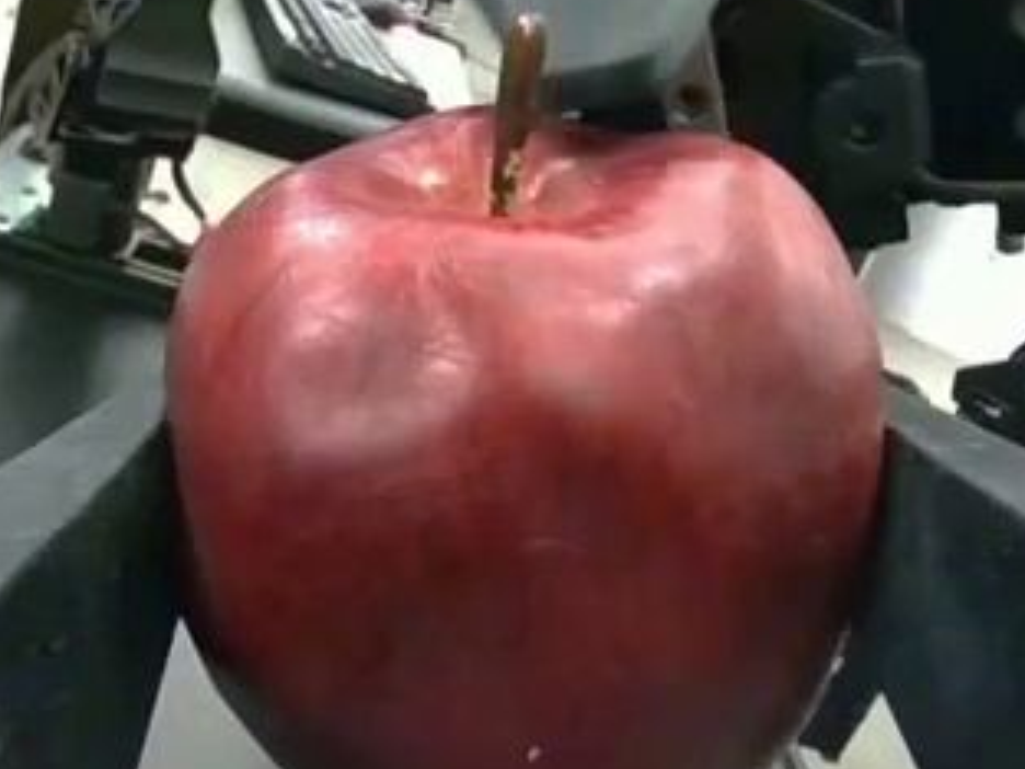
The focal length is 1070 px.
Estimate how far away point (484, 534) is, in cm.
7.4
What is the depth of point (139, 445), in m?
0.087
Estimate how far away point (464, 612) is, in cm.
7.6
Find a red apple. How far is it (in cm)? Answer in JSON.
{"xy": [523, 415], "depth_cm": 7.3}
